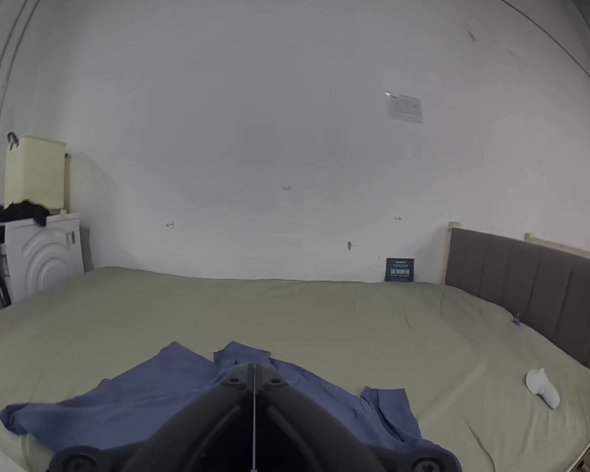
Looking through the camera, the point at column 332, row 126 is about 1.26 metres away.
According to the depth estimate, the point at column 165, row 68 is 1.18 metres from the camera.
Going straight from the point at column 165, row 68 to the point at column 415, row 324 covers 1.81 metres.
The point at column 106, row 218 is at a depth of 1.25 metres.
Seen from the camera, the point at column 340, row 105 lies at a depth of 1.25 metres.
